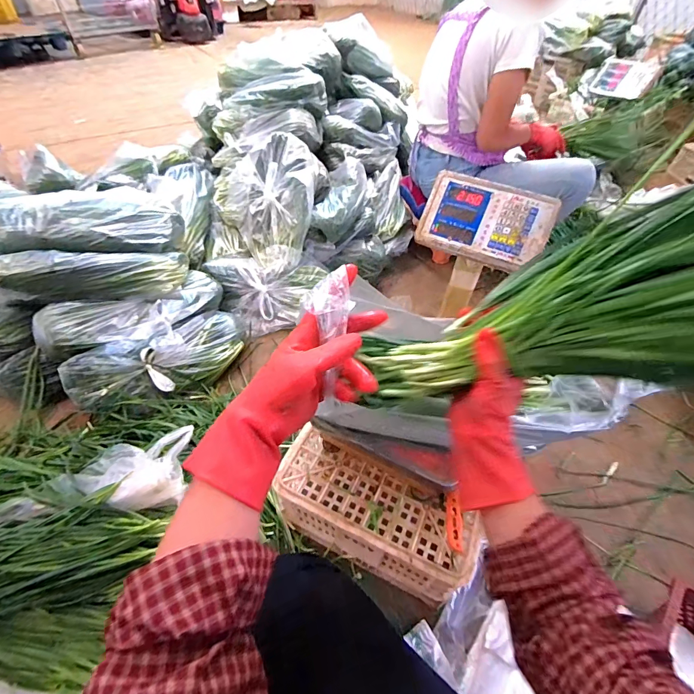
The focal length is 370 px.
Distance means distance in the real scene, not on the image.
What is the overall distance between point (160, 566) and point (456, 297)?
2.407ft

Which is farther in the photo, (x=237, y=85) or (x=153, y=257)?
(x=237, y=85)

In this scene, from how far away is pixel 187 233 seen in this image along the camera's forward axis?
1.191 meters

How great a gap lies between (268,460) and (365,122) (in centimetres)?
148.5

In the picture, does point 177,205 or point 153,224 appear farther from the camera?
point 177,205

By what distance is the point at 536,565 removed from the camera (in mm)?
333

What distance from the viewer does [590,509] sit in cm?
80.0

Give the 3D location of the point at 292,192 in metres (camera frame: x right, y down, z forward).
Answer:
(-0.170, -0.487, 1.149)

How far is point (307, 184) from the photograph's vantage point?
3.700 feet

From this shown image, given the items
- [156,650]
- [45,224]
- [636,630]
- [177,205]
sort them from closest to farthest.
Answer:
[156,650], [636,630], [45,224], [177,205]

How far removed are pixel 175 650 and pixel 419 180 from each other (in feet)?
4.550

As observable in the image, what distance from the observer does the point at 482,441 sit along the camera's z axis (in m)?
0.374

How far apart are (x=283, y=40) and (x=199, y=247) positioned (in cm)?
95.1

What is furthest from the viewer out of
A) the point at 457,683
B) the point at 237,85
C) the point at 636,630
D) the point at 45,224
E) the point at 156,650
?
the point at 237,85

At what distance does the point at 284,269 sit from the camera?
117.5 cm

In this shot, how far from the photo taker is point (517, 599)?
1.109ft

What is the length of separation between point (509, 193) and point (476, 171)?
55.6cm

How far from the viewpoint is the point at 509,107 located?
1.054 meters

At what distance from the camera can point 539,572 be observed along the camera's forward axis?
331 mm

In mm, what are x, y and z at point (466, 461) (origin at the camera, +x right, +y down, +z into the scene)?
(123, 119, 377)

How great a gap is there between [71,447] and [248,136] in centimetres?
112.4

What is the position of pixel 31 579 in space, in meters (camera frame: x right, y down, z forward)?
(-0.557, 0.410, 0.645)

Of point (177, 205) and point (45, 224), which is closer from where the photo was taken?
point (45, 224)
